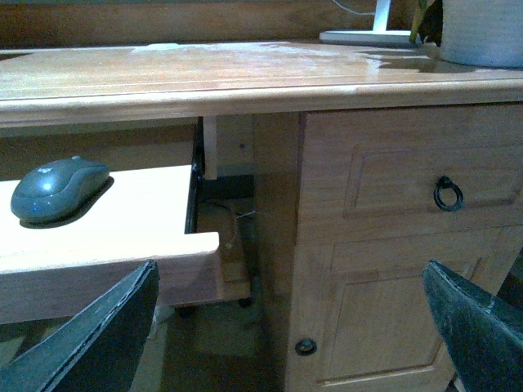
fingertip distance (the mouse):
237 mm
